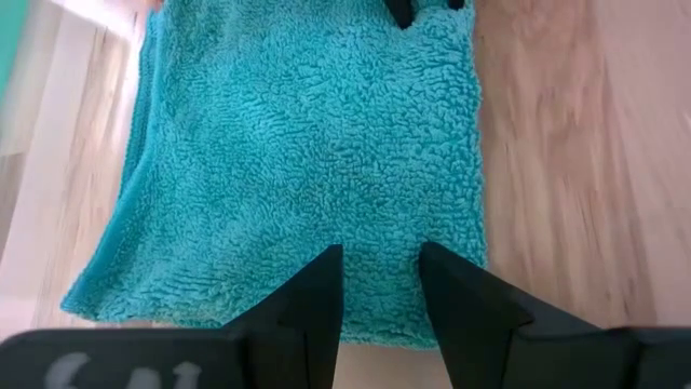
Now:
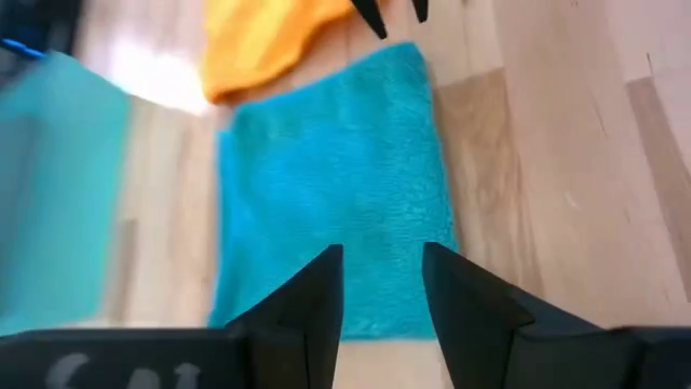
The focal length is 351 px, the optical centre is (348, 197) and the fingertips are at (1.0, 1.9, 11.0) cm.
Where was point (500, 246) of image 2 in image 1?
[574, 197]
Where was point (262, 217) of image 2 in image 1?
[191, 140]
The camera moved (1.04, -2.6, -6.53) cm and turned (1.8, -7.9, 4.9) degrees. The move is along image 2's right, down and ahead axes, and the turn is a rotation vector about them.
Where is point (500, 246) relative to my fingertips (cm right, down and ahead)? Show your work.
Match in image 1: (574, 197)
Lens distortion: small
Corrected for the turn = (574, 197) rotated by (-1.8, 7.9, -4.9) degrees = (649, 185)
Disparity in x = 649 - 500 = 149 px
Pixels from centre = 649 - 348 = 301 px
Depth = (focal length * move right - pixels from centre * move ahead) / disparity = (351 * 1.04 - 301 * (-6.53)) / 149 = (365.04 - (-1965.53)) / 149 = 2330.57 / 149 = 15.6 cm
Right of the camera = (x - centre x) * depth / focal length = (500 - 348) * 15.6 / 351 = 6.8 cm
Down from the camera = (y - centre y) * depth / focal length = (246 - 197) * 15.6 / 351 = 2.2 cm
From the fingertips = (right, down, depth) - fingertips = (6.8, 2.2, 15.6) - (1.0, 1.9, 11.0) = (5.8, 0.3, 4.6) cm
Between the fingers? no
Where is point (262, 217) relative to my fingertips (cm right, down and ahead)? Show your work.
Match in image 1: (191, 140)
Lens distortion: small
Corrected for the turn = (191, 140) rotated by (-1.8, 7.9, -4.9) degrees = (243, 165)
Disparity in y = 165 - 217 = -52 px
Pixels from centre = 165 - 197 = -32 px
Depth = (focal length * move down - pixels from centre * move ahead) / disparity = (351 * (-2.6) - (-32) * (-6.53)) / (-52) = (-912.6 - 208.96) / (-52) = -1121.56 / (-52) = 21.6 cm
Right of the camera = (x - centre x) * depth / focal length = (262 - 348) * 21.6 / 351 = -5.3 cm
Down from the camera = (y - centre y) * depth / focal length = (217 - 197) * 21.6 / 351 = 1.2 cm
From the fingertips = (right, down, depth) - fingertips = (-5.3, 1.2, 21.6) - (1.0, 1.9, 11.0) = (-6.3, -0.7, 10.6) cm
Between the fingers? no
